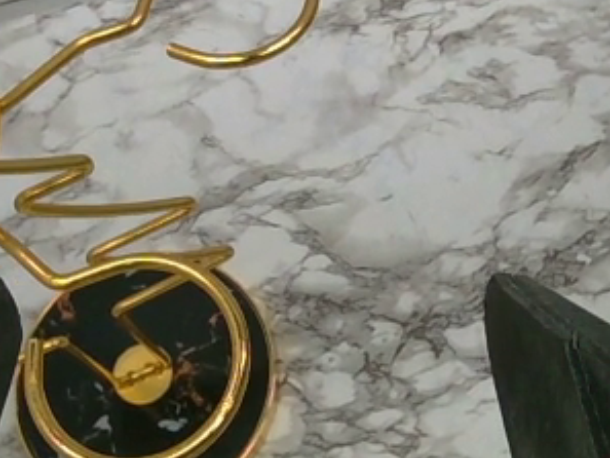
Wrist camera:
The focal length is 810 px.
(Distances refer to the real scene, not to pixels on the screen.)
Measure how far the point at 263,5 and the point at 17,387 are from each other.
0.325 m
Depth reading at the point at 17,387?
0.477 m
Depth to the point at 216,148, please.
0.555 m
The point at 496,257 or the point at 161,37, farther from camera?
The point at 161,37
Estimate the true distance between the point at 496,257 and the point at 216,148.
0.201 m
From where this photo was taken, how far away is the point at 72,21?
0.616 m
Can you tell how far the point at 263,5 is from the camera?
0.606 m
